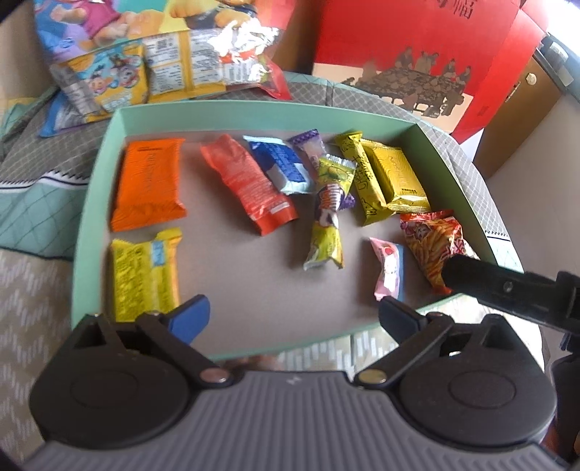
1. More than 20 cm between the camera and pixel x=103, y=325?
No.
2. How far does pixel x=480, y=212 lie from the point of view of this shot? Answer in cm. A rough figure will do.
36 cm.
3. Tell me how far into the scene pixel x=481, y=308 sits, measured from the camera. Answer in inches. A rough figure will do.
11 in.
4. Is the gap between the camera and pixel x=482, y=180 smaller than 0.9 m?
Yes.
